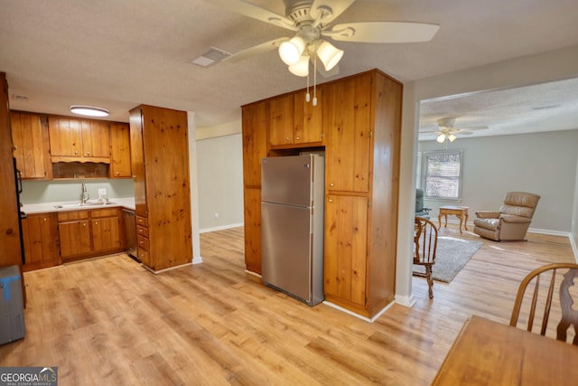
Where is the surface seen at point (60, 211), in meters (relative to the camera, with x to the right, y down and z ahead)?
(-3.36, 0.26, 3.94)

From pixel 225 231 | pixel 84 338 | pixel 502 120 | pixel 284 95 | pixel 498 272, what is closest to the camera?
pixel 84 338

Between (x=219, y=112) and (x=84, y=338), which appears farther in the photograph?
(x=219, y=112)

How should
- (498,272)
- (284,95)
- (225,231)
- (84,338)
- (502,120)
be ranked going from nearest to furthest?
(84,338)
(284,95)
(498,272)
(502,120)
(225,231)

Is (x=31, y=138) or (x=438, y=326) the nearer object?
(x=438, y=326)

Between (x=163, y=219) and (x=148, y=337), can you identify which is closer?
(x=148, y=337)

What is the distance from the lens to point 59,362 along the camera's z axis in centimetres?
202

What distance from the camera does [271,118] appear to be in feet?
10.8

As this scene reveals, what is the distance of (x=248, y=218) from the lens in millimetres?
3711

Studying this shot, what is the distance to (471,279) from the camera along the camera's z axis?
11.6 ft

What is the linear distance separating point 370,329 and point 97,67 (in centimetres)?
333

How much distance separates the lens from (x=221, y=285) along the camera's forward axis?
3.39 meters

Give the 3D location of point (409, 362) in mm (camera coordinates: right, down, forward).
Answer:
(899, 1266, 2004)

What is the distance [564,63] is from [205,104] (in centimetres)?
356

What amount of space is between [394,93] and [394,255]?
5.49ft

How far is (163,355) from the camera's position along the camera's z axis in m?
2.10

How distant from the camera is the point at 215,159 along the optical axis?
6.45 meters

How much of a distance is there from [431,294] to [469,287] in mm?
709

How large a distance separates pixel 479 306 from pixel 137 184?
14.9 ft

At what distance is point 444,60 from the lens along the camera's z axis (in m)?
2.19

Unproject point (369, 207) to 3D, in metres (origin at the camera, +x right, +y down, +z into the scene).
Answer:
(0.75, 0.13, 2.48)

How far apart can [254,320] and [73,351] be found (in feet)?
4.76

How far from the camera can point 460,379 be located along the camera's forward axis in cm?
92
